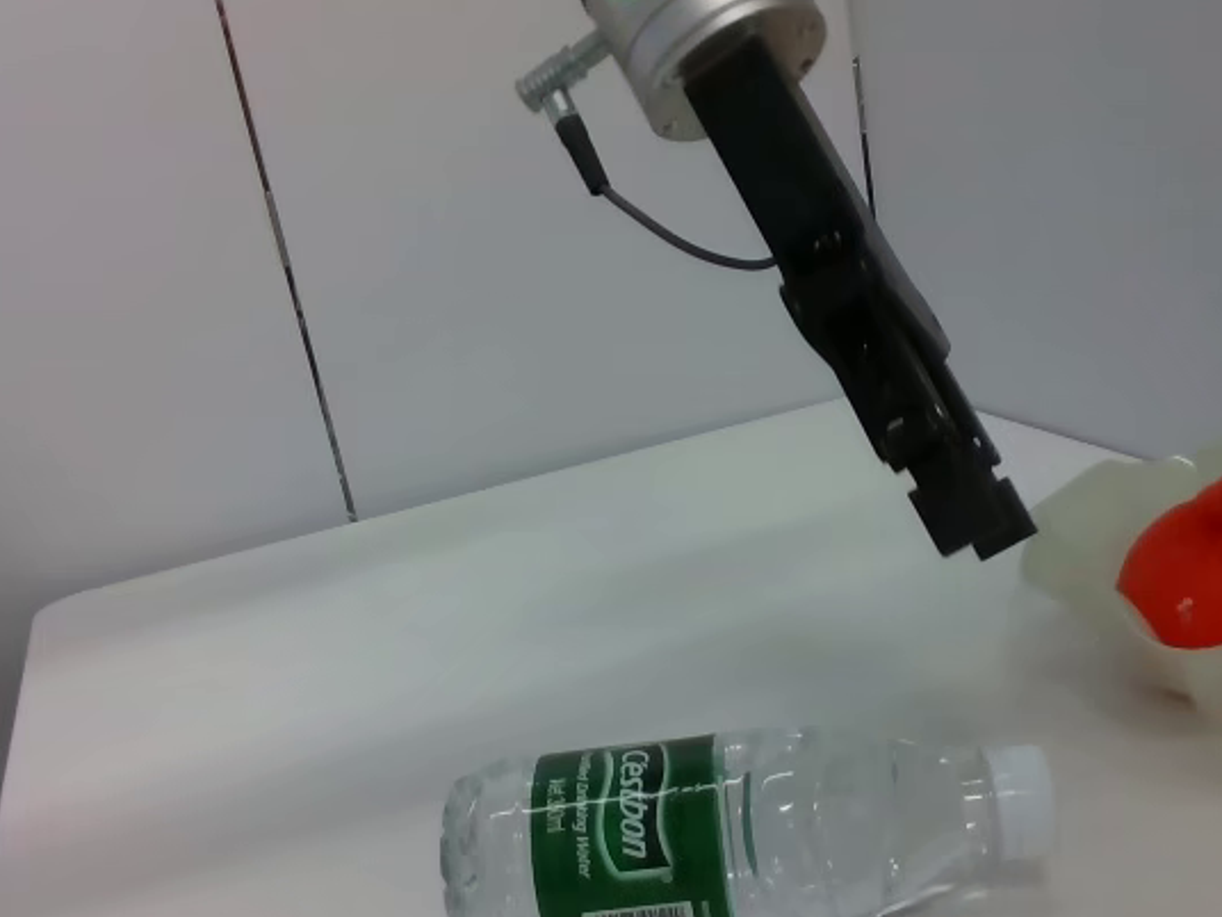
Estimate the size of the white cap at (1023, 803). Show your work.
Real size ≈ 3.3 cm
Edge pixels: (1015, 746), (1032, 859)
Apparent size = √((1032 - 1015)² + (859 - 746)²) = 114 px
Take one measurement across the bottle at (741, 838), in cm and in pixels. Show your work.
Real size ≈ 17.6 cm
Edge pixels: (444, 874), (1051, 802)
Apparent size = √((1051 - 444)² + (874 - 802)²) = 611 px
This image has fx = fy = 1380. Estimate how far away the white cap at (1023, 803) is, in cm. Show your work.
Depth = focal length × real size / apparent size = 1380 × 3.3 / 114 = 39.9 cm
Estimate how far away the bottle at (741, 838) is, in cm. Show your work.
Depth = focal length × real size / apparent size = 1380 × 17.6 / 611 = 39.8 cm
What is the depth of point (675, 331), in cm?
97.5
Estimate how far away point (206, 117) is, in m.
0.83
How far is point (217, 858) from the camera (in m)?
0.52
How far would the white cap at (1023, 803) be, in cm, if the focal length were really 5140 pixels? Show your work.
Depth = focal length × real size / apparent size = 5140 × 3.3 / 114 = 148.8 cm
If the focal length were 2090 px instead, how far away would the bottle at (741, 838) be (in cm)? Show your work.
Depth = focal length × real size / apparent size = 2090 × 17.6 / 611 = 60.2 cm
